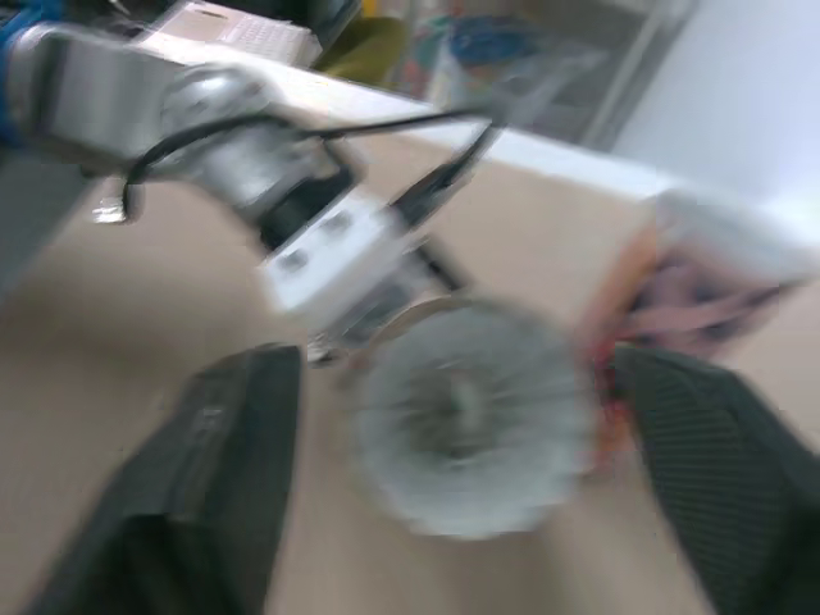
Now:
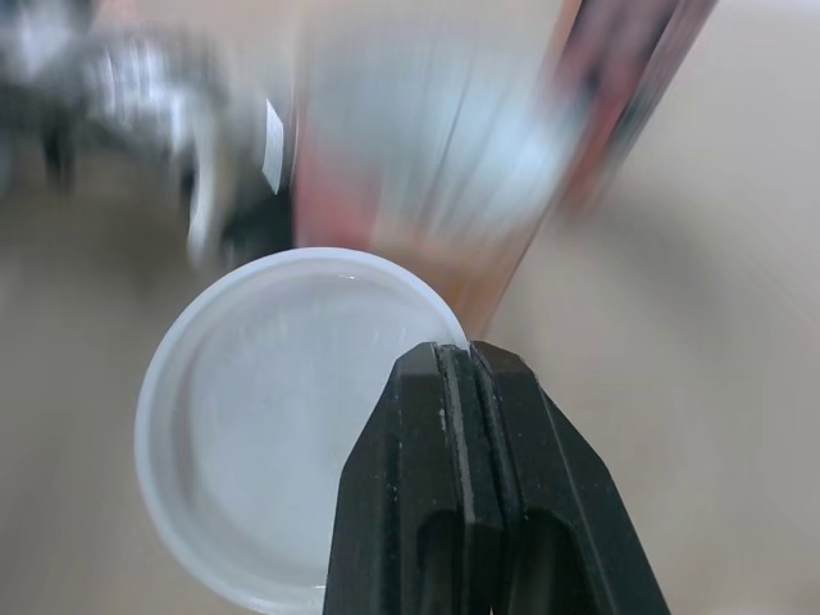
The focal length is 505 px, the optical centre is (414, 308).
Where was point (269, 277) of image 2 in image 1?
moved
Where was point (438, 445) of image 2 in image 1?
on the gripper
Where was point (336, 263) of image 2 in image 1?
moved
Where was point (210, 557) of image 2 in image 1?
moved
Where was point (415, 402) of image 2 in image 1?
on the gripper
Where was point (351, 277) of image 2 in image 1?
moved
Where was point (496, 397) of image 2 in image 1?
on the gripper
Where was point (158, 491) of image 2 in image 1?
moved
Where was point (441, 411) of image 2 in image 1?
on the gripper
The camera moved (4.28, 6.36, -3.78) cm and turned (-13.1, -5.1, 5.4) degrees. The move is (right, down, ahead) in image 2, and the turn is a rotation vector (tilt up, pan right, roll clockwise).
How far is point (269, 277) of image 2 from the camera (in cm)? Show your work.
Match in image 1: it moved, so can't triangulate
Depth ≈ 10.1 cm
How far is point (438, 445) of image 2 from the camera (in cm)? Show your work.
Match in image 1: it moves with the camera, so can't triangulate
Depth ≈ 6.2 cm
